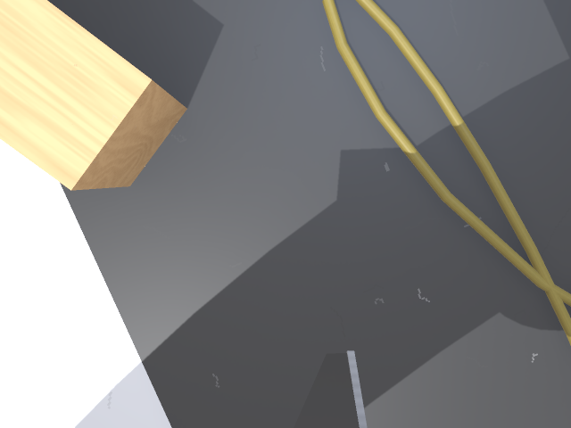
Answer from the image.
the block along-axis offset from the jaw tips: 0.023m
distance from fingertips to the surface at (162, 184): 0.112m
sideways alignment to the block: Left 0.102m
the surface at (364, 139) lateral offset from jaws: Left 0.033m
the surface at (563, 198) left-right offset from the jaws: Right 0.032m
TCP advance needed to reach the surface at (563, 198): 0.058m
